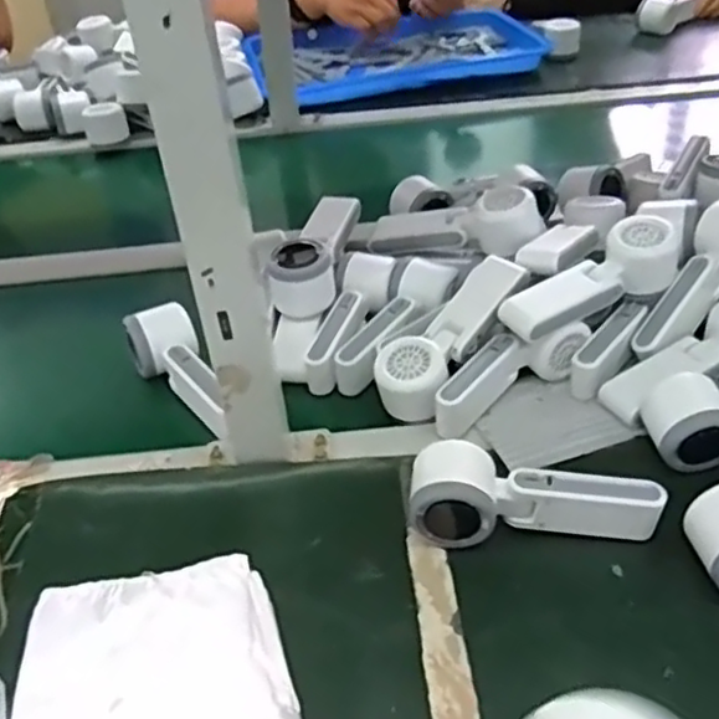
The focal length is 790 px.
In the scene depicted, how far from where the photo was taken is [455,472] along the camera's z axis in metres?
0.539

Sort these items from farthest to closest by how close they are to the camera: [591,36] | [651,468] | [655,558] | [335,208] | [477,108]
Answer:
[591,36], [477,108], [335,208], [651,468], [655,558]

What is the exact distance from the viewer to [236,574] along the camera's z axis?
49.0 centimetres

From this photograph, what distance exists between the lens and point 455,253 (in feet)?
2.499

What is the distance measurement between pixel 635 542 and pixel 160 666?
31.9 centimetres

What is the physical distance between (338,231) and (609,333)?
27.0 cm

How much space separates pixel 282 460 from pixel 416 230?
0.920 ft

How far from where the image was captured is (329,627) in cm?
50.9

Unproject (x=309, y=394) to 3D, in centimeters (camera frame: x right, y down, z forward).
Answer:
(-4.4, 3.1, 69.6)

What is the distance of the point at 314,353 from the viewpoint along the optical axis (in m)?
0.674

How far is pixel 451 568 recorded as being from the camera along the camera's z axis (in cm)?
53.3

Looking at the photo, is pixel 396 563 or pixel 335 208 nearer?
pixel 396 563

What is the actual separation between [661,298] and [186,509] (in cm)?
42.5

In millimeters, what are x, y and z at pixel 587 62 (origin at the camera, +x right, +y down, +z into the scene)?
(383, -497, 1329)

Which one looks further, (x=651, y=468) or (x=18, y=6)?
(x=18, y=6)

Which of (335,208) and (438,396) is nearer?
(438,396)

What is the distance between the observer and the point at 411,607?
0.512 metres

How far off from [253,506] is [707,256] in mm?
429

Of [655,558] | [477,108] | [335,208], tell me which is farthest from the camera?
[477,108]

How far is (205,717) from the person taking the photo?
1.371ft

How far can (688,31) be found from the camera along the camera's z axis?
1398 mm

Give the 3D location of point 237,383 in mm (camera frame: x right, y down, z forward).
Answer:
(-86, 17, 562)

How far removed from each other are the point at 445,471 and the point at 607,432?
0.161m
